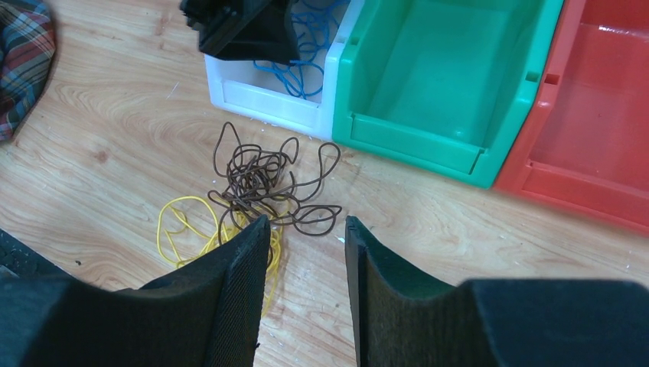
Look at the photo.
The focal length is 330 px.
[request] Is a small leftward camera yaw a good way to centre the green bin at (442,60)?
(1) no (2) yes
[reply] (1) no
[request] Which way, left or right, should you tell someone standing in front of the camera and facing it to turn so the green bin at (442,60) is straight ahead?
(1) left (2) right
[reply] (1) left
